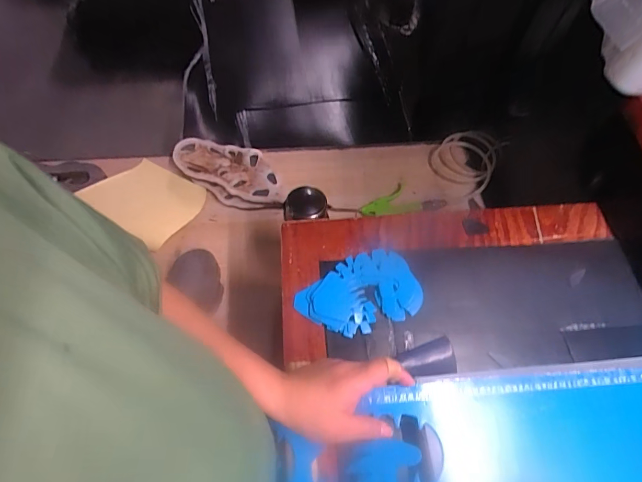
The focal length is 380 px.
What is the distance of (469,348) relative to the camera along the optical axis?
0.44 metres

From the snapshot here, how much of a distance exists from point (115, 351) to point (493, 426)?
13.73 inches

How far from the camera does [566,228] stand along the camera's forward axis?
534 millimetres

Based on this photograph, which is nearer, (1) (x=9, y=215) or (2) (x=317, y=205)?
(1) (x=9, y=215)

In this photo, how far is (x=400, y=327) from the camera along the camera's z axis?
0.45 m

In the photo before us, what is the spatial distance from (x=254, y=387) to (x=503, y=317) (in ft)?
1.02

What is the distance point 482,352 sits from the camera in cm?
43.6

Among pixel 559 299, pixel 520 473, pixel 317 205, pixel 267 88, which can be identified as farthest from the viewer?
pixel 267 88

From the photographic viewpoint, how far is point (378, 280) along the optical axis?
0.48 metres

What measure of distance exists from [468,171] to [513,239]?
43.8 centimetres

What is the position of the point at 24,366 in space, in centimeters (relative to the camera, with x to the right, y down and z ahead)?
(-12.8, 5.5, 16.3)

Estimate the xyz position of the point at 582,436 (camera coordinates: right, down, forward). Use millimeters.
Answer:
(261, 195, 366)

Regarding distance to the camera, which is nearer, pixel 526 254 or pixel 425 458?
pixel 425 458

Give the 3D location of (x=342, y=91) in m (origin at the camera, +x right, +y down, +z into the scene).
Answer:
(0.069, -0.478, 1.276)

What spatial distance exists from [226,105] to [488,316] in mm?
1206

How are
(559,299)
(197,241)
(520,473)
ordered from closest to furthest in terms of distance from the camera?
(520,473) → (559,299) → (197,241)

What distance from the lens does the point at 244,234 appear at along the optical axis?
83.0cm

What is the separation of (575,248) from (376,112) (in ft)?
3.05

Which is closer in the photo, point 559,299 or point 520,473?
point 520,473

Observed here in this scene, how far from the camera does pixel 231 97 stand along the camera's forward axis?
1.34m

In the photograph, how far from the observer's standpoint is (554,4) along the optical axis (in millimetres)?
940

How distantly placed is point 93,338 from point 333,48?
4.217 ft

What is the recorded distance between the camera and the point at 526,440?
361 millimetres
